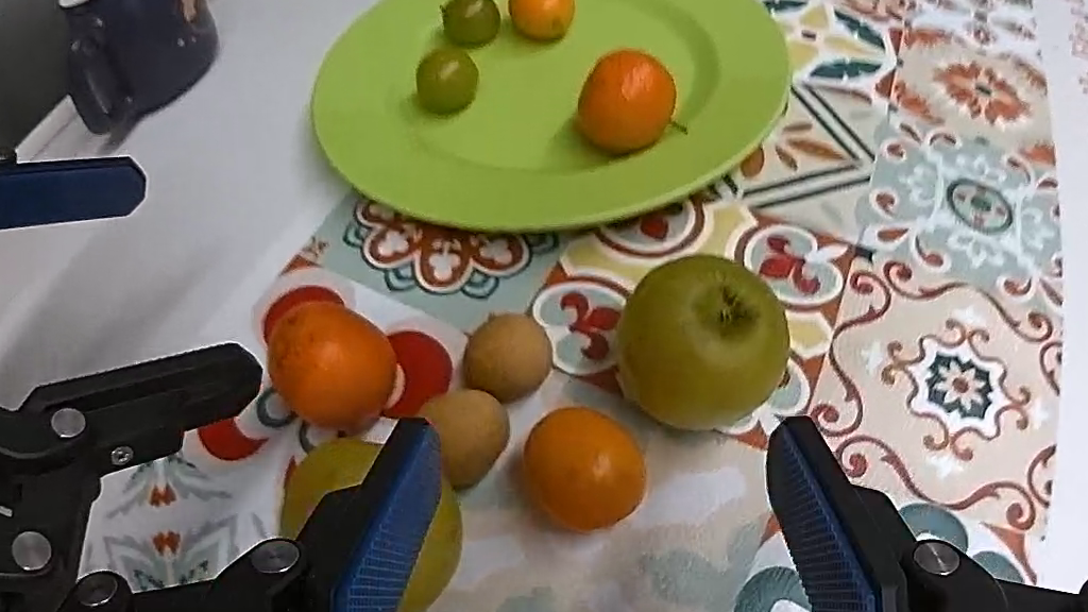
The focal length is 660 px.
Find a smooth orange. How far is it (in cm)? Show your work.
Location: (627, 102)
Opposite edges: (611, 152), (644, 53)
Apparent size = √((644 - 611)² + (152 - 53)²) = 104 px
Real size ≈ 4.0 cm
Depth = focal length × real size / apparent size = 660 × 4.0 / 104 = 25.4 cm
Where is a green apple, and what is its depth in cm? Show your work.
Location: (703, 333)
Opposite edges: (615, 342), (789, 342)
Apparent size = 789 - 615 = 174 px
Real size ≈ 4.7 cm
Depth = focal length × real size / apparent size = 660 × 4.7 / 174 = 17.8 cm
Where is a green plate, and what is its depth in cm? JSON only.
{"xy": [497, 165], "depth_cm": 26.0}
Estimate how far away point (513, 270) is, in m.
0.235
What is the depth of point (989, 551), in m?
0.160
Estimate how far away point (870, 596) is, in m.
0.072
